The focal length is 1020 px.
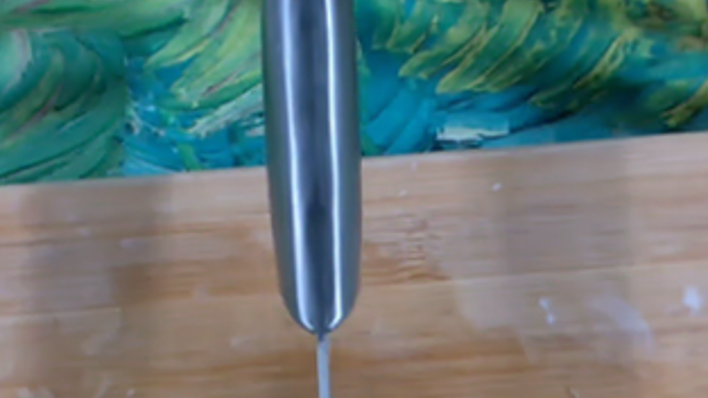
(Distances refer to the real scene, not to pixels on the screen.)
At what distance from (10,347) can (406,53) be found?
132mm

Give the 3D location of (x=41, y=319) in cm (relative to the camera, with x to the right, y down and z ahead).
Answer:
(-8.4, 3.2, 30.5)

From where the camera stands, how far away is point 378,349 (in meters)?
0.304

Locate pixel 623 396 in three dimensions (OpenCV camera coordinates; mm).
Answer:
(67, 50, 303)

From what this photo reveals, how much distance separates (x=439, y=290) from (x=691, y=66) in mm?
95

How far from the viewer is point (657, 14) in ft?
1.105

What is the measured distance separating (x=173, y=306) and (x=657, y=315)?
0.414ft

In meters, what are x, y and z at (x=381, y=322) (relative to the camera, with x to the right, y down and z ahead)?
(0.005, 0.032, 0.305)

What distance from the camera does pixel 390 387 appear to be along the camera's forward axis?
302mm

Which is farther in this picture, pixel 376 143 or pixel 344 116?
pixel 376 143

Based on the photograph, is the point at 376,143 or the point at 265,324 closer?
the point at 265,324

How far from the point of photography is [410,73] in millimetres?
326

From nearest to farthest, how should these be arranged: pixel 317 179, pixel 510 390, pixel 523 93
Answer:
pixel 317 179
pixel 510 390
pixel 523 93

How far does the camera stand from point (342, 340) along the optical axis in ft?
0.997

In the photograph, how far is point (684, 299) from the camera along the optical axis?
1.008 ft

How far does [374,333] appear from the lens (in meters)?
0.304

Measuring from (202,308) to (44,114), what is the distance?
0.074 metres

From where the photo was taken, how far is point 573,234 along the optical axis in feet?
1.015

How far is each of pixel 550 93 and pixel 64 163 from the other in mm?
137

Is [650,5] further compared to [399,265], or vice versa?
[650,5]

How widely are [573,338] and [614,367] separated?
0.013m

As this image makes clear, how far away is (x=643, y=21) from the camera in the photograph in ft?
1.094

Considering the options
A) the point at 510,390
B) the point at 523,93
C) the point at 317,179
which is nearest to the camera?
the point at 317,179
